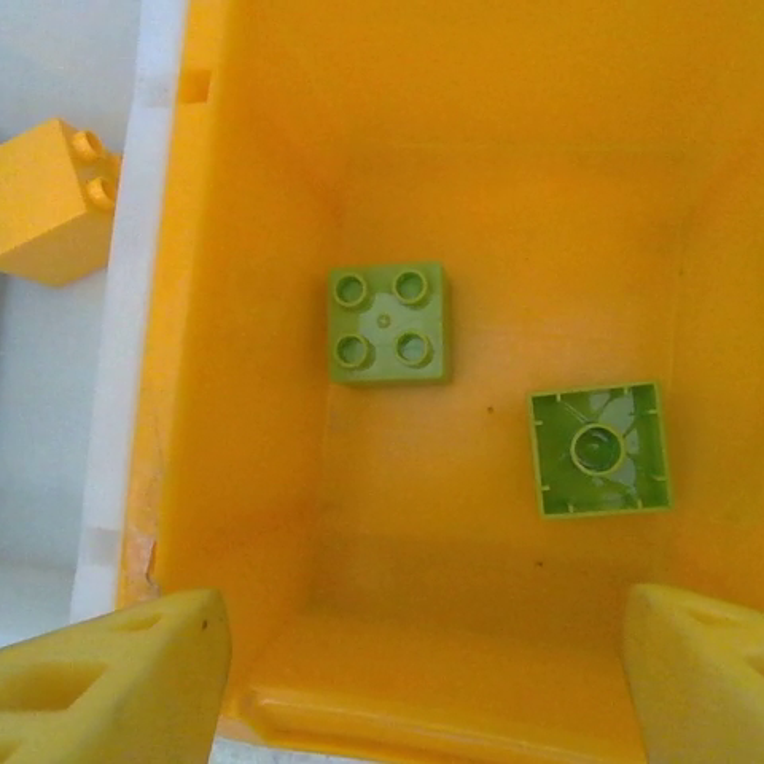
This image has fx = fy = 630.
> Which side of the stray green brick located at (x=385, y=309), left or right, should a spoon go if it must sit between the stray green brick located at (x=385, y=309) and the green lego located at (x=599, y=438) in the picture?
Right
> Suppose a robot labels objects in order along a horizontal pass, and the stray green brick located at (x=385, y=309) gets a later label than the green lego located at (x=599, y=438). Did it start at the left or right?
Right
